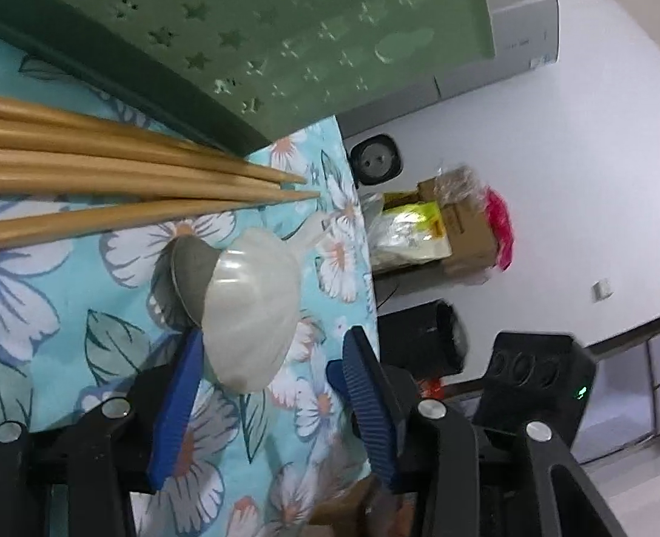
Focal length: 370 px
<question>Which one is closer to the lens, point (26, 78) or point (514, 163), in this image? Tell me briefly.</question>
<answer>Point (26, 78) is closest.</answer>
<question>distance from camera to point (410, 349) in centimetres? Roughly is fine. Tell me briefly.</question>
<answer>It's 162 cm away.</answer>
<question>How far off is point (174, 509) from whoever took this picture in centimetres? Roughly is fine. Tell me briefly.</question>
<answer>Approximately 9 cm.</answer>
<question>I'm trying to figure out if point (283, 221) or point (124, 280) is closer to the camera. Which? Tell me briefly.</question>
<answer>Point (124, 280) is closer.</answer>
